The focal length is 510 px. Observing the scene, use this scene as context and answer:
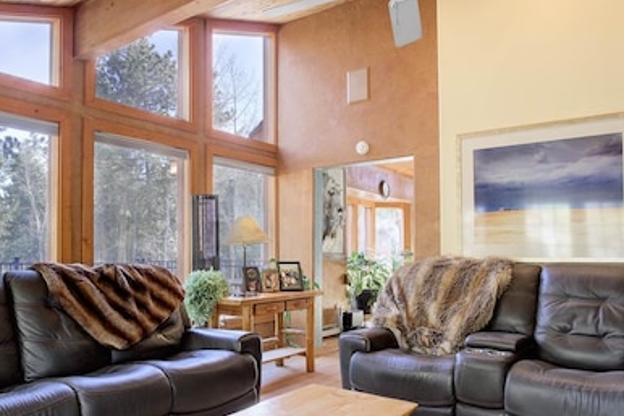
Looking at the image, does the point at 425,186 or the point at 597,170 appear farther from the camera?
the point at 425,186

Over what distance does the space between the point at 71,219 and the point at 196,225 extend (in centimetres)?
120

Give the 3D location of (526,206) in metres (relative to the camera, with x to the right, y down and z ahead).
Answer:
(1.74, 0.00, 4.25)

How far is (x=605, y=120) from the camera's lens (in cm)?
398

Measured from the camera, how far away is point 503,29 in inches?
175

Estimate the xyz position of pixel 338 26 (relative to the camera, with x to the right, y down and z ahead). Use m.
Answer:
(0.27, -1.95, 5.76)

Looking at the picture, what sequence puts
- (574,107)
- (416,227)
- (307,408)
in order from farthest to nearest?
(416,227) > (574,107) > (307,408)

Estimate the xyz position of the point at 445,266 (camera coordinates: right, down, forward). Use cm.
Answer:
(100, 45, 386)

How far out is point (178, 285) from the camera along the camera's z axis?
360cm

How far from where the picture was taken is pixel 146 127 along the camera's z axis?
462 cm

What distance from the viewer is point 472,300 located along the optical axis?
3531 mm

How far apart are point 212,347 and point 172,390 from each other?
25.8 inches

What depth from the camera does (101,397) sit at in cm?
234

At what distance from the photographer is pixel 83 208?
4008 mm

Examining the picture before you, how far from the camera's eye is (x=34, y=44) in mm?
3896

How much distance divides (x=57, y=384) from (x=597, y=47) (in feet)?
14.2

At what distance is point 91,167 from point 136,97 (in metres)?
0.89

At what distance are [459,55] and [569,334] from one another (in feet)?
8.45

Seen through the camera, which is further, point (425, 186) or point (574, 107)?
point (425, 186)

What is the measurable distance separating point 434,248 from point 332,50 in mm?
2493

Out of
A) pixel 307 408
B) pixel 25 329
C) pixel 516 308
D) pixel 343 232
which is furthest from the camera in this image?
pixel 343 232

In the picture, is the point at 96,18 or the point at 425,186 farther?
the point at 425,186

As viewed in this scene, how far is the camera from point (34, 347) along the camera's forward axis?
106 inches
